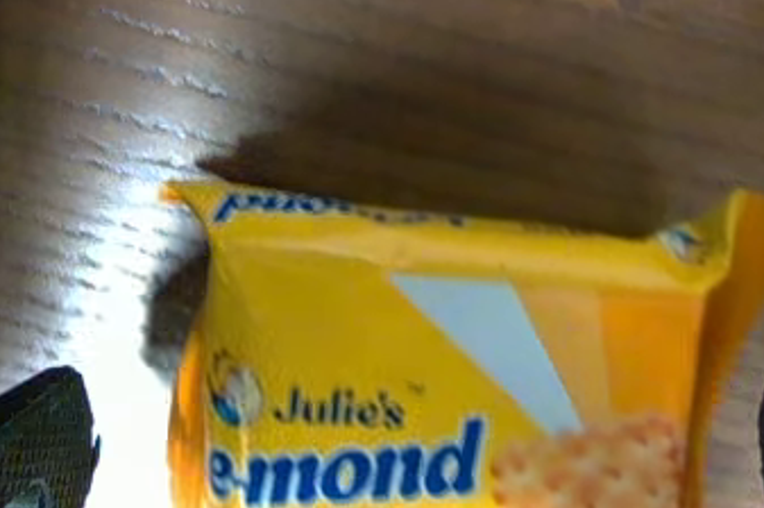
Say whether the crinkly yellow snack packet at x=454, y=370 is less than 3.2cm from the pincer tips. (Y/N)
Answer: Y
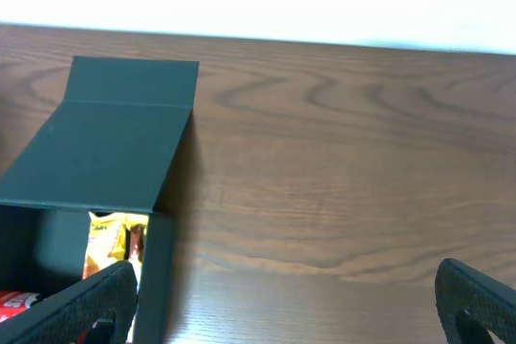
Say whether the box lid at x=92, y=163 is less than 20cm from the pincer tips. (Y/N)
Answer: N
